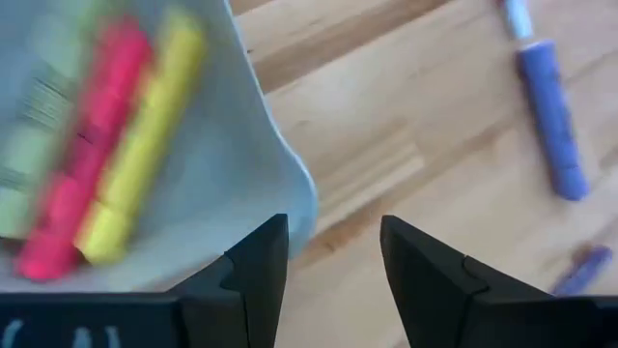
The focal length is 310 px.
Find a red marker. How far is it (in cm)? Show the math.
Location: (48, 257)
Opposite edges: (39, 280), (137, 26)
Span in pixels = √((137 - 39)² + (280 - 26)²) = 272 px
True span ≈ 12.6 cm
Depth = focal length × true span / span in pixels = 310 × 12.6 / 272 = 14.4 cm
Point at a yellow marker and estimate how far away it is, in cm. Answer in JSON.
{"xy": [140, 153], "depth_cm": 15.0}
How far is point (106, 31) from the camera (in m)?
0.146
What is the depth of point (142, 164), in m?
0.151
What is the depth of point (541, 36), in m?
0.223
